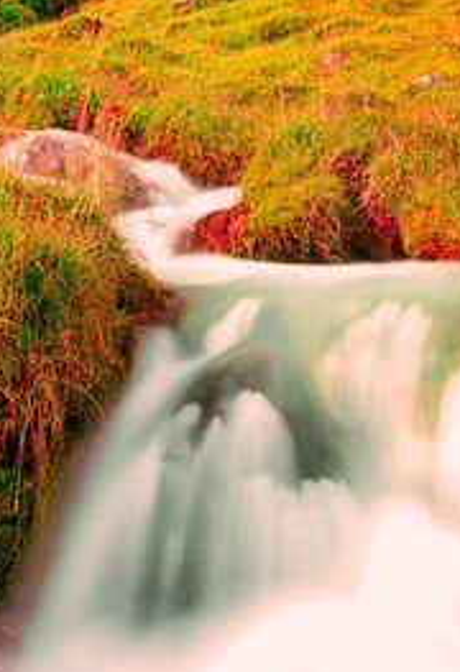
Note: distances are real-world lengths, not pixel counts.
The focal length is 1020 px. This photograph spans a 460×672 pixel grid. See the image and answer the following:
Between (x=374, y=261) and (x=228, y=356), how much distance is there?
84.4 inches

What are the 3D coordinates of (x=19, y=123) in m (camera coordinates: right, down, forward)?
(-2.41, -2.44, 11.75)

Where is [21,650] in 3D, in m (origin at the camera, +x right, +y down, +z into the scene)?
(-0.99, 1.50, 5.09)

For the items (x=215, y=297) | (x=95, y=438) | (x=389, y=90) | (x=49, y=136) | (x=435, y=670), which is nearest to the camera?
(x=435, y=670)

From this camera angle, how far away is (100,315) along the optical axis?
251 inches

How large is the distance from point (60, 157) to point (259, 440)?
14.7 ft

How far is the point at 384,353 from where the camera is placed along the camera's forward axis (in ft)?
21.8

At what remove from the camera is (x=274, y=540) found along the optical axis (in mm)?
5706

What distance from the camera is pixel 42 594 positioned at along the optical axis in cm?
538

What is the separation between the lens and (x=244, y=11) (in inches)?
643

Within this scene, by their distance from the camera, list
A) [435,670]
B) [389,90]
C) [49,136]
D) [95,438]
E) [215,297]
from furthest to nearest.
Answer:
[389,90] → [49,136] → [215,297] → [95,438] → [435,670]

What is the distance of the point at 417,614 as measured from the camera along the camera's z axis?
5139mm

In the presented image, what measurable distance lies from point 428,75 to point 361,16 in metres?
3.59

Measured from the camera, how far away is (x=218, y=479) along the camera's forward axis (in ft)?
19.6

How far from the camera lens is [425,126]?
1002cm

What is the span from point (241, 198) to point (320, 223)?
1.29 metres

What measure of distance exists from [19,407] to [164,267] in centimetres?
301

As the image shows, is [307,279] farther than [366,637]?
Yes

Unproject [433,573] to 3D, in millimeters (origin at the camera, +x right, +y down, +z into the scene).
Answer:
(1068, 1242, 5371)

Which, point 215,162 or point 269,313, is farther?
point 215,162

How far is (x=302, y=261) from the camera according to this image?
839 cm

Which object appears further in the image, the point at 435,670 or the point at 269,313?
the point at 269,313

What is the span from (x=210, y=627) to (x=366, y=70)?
9368 millimetres
